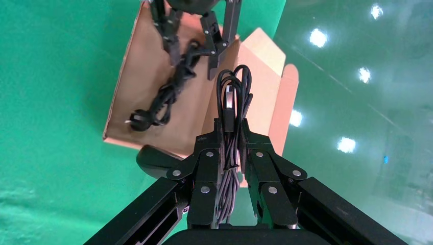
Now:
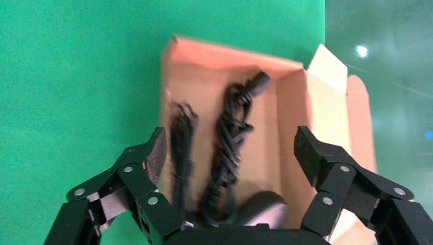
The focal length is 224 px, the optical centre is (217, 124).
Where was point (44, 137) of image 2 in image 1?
[51, 26]
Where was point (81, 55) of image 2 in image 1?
out of view
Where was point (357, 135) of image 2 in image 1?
[281, 108]
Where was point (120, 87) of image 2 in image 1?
[107, 11]
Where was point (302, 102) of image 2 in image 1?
[234, 64]
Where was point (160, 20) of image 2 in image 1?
out of view
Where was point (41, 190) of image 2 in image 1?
[42, 57]
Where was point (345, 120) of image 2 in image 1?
[274, 94]
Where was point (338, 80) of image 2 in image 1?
[276, 64]
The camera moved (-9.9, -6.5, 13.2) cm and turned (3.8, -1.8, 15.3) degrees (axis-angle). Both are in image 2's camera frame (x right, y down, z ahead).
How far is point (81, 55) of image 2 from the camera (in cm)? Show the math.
Same point in image 1: out of view, so can't triangulate
Depth ≈ 22.0 cm
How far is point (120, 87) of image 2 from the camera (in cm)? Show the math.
Same point in image 1: (107, 11)
Lens distortion: small
Without the rotation = (107, 11) rotated by (-3.8, 1.8, -15.3) degrees = (95, 61)
Parallax in y = 61 − 87 = -26 px
Pixels from centre = 61 − 124 = -63 px
Depth = (focal length × move down − pixels from centre × move ahead) / parallax = (224 × (-6.5) − (-63) × 13.2) / (-26) = (-1456 − (-831.6)) / (-26) = -624.4 / (-26) = 24.0 cm
